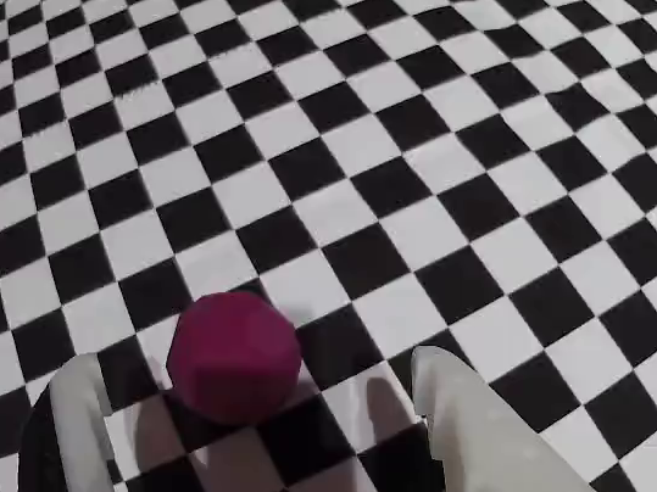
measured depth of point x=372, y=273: 20 cm.
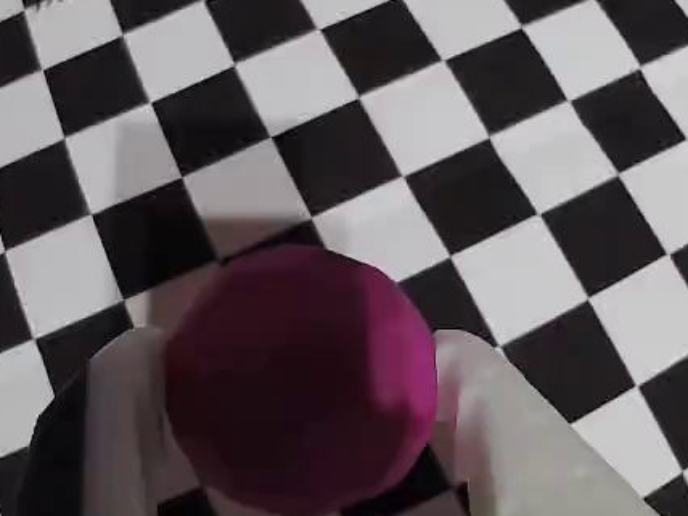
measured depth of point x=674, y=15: 19 cm.
